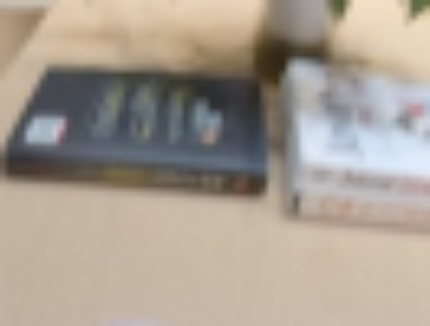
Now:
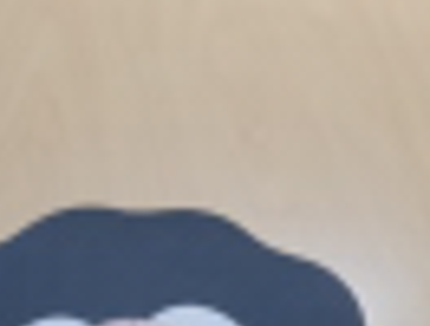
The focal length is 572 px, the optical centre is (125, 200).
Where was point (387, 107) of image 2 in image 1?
out of view
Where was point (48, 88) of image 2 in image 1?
out of view
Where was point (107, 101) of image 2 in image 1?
out of view
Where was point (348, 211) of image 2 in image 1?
out of view
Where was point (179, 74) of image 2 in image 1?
out of view
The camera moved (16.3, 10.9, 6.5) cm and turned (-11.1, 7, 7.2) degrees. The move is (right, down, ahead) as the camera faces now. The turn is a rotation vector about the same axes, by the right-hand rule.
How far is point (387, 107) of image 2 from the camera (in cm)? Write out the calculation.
Match in image 1: out of view, so can't triangulate
Depth by eye ~ 31.6 cm
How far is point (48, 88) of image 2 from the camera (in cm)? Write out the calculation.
Match in image 1: out of view, so can't triangulate
Depth by eye ~ 32.6 cm
